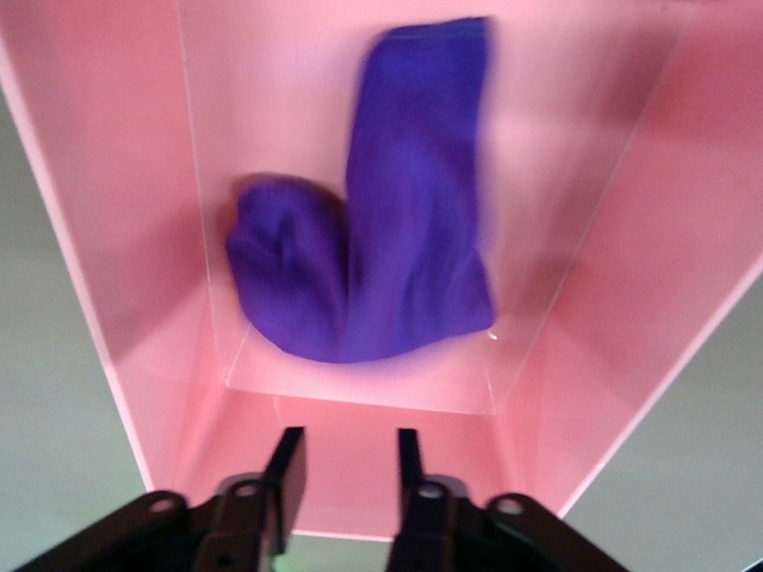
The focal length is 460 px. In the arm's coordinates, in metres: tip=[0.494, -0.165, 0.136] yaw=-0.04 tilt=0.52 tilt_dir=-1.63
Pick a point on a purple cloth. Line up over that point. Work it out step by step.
Purple cloth: pixel (377, 279)
Spot straight below the gripper: (364, 278)
Error right in the picture ≈ 0.007 m
Error up in the picture ≈ -0.001 m
Picture right, in the arm's axes = (cos(yaw), sin(yaw)) = (cos(-0.04), sin(-0.04)) = (0.999, -0.040)
Picture up, in the arm's axes = (-sin(yaw), cos(yaw)) = (0.040, 0.999)
Move = error right · picture right + error up · picture up = 0.007 · (0.999, -0.040) + (-0.001) · (0.040, 0.999) = (0.007, -0.001) m
Goal = tip + move = (0.494, -0.165) + (0.007, -0.001) = (0.501, -0.166) m
Length of the move = √(0.007² + (-0.001)²) = 0.007 m
Already lined up (within 0.02 m)? 0.007 < 0.02, so yes
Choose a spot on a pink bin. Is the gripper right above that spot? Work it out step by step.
Pink bin: pixel (621, 145)
Spot straight below the gripper: (364, 278)
Error right in the picture ≈ 0.135 m
Error up in the picture ≈ 0.062 m
Picture right, in the arm's axes = (cos(yaw), sin(yaw)) = (cos(-0.04), sin(-0.04)) = (0.999, -0.040)
Picture up, in the arm's axes = (-sin(yaw), cos(yaw)) = (0.040, 0.999)
Move = error right · picture right + error up · picture up = 0.135 · (0.999, -0.040) + 0.062 · (0.040, 0.999) = (0.137, 0.057) m
Goal = tip + move = (0.494, -0.165) + (0.137, 0.057) = (0.631, -0.108) m
Length of the move = √(0.137² + 0.057²) = 0.148 m
Lined up (within 0.02 m)? 0.148 ≥ 0.02, so no
